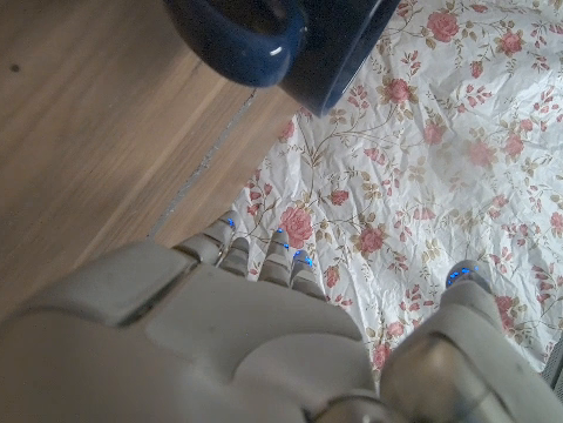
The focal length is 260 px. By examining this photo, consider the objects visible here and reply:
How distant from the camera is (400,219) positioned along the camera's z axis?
1.861 ft

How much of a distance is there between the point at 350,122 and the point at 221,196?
32.8cm

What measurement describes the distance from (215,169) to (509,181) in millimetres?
647

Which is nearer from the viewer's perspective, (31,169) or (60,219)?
(31,169)

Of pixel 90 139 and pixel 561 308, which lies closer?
pixel 90 139

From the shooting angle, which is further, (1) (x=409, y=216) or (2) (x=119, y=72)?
(1) (x=409, y=216)

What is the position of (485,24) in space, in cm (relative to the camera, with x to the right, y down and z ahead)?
(49.1, -41.7, 59.7)

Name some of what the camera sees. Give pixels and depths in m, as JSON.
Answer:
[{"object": "mug", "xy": [283, 41], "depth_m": 0.086}]

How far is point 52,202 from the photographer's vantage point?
0.17 metres

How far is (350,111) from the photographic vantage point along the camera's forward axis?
59.0 cm

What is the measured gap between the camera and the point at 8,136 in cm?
12.8

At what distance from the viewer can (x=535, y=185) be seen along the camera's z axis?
0.58m

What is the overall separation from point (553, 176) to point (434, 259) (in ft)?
1.18

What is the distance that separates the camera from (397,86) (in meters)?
0.59

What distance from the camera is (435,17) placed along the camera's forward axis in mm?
602

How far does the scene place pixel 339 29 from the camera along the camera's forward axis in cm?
9.4

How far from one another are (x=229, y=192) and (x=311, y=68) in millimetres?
403

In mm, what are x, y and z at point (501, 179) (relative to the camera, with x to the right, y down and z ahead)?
(509, -69, 558)
